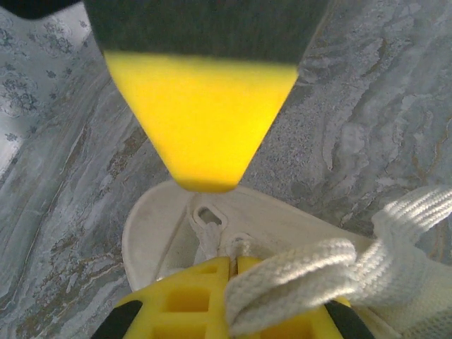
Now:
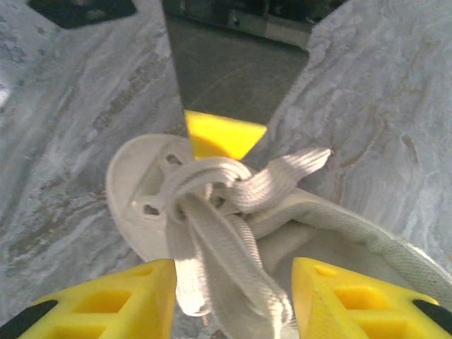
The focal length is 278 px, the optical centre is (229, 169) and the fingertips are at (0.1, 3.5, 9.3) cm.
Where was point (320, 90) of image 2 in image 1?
[383, 99]
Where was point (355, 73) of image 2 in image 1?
[428, 72]
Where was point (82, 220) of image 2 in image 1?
[99, 290]
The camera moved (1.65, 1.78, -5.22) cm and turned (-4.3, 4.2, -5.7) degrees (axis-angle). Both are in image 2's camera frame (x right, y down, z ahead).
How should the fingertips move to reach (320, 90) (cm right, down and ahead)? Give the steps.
Match in image 1: (383, 99)
Lens distortion: small
With the camera's turn undone = (383, 99) rotated by (4.3, -4.2, 5.7) degrees = (367, 94)
Shift in x = 367 - 320 = 47 px
Pixels from centre = 367 - 229 = 138 px
Depth = (focal length * move right - pixels from centre * move ahead) / shift = (278 * 1.65 - 138 * (-5.22)) / 47 = (458.7 - (-720.36)) / 47 = 1179.06 / 47 = 25.1 cm
Right of the camera: about 8.3 cm
Down from the camera: about -7.3 cm
Offset = (right, down, depth) - fingertips = (8.3, -7.3, 25.1) - (0.1, 3.5, 9.3) = (8.2, -10.8, 15.8) cm
Would the fingertips close on that exact spot? no
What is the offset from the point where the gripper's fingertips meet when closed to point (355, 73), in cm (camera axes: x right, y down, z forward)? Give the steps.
Match in image 1: (428, 72)
Lens distortion: small
With the camera's turn undone = (428, 72) rotated by (4.3, -4.2, 5.7) degrees = (413, 73)
Shift in x = 413 - 355 = 58 px
Pixels from centre = 413 - 229 = 184 px
Depth = (focal length * move right - pixels from centre * move ahead) / shift = (278 * 1.65 - 184 * (-5.22)) / 58 = (458.7 - (-960.48)) / 58 = 1419.18 / 58 = 24.5 cm
Right of the camera: about 11.2 cm
Down from the camera: about -8.6 cm
Offset = (right, down, depth) - fingertips = (11.2, -8.6, 24.5) - (0.1, 3.5, 9.3) = (11.1, -12.1, 15.2) cm
Would the fingertips close on that exact spot? no
